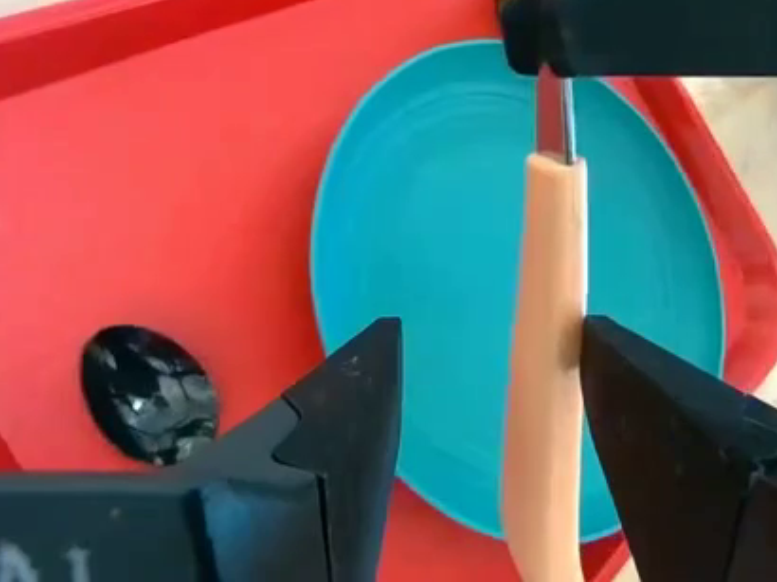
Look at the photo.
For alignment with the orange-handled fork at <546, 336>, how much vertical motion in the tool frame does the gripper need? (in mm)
5 mm up.
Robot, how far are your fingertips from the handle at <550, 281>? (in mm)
17 mm.
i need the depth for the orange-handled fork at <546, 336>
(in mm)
106 mm.
